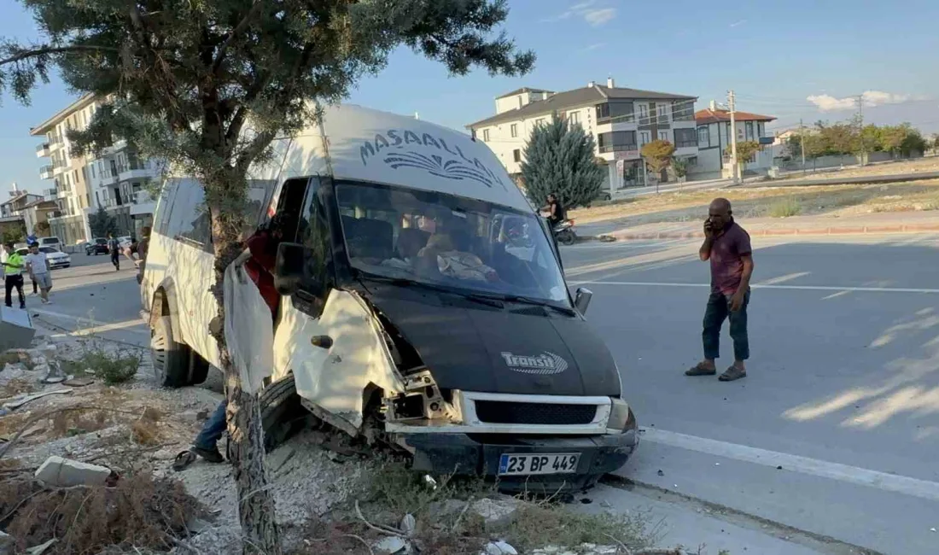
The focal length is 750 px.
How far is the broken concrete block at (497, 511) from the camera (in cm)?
415.6
